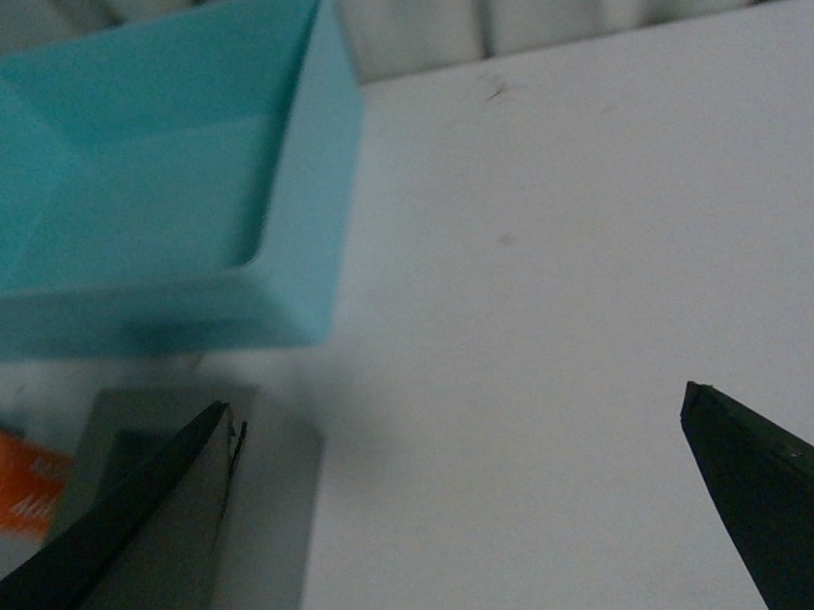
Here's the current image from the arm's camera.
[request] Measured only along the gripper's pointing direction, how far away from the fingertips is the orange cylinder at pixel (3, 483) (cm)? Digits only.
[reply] 10.4
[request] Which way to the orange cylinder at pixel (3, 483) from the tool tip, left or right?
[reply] left
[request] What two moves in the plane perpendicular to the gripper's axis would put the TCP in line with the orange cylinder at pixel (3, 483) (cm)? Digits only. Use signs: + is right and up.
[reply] (-19.5, -14.8)
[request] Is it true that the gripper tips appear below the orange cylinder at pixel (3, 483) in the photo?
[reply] no
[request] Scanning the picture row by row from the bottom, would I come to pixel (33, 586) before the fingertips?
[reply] yes
